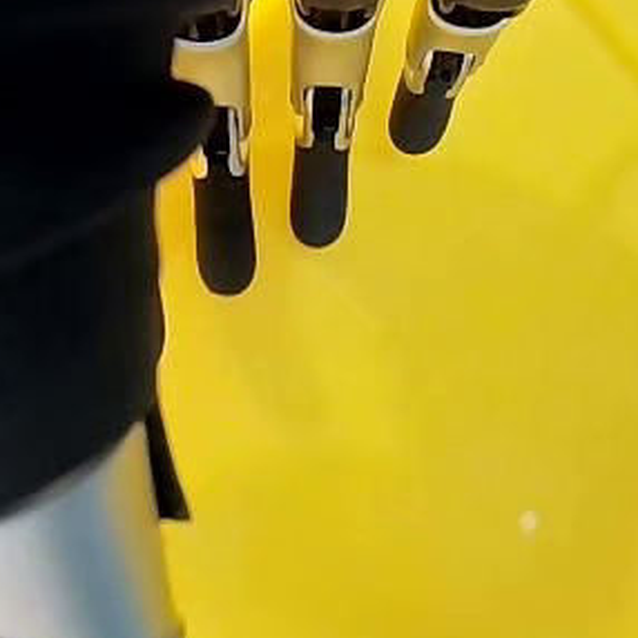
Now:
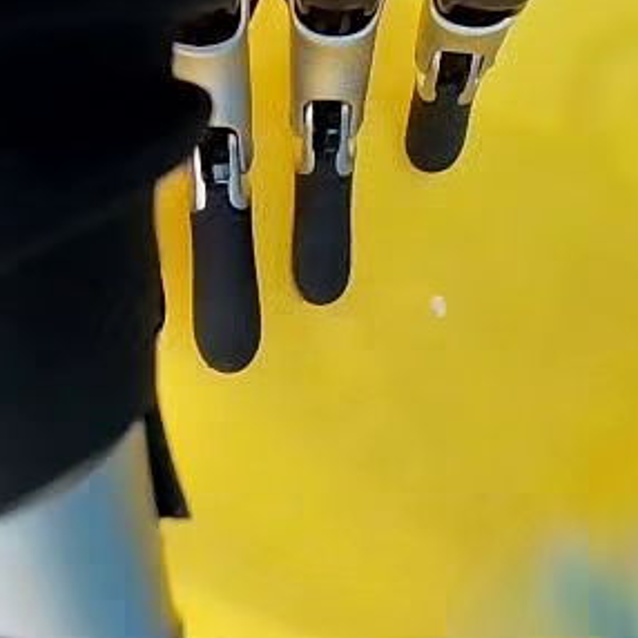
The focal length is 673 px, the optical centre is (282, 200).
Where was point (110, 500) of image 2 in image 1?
on the gripper
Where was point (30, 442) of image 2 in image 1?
on the gripper
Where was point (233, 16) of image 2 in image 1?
on the gripper
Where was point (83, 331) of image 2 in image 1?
on the gripper
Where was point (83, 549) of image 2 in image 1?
on the gripper
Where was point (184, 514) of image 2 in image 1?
on the gripper
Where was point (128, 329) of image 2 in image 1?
on the gripper
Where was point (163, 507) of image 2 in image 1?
on the gripper
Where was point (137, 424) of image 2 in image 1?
on the gripper
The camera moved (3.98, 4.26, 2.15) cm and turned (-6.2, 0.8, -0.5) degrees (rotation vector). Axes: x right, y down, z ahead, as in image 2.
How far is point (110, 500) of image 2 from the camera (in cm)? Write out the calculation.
Same point in image 1: it moves with the camera, so can't triangulate
Estimated depth ≈ 6.7 cm
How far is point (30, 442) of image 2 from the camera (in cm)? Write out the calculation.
Same point in image 1: it moves with the camera, so can't triangulate
Estimated depth ≈ 6.1 cm
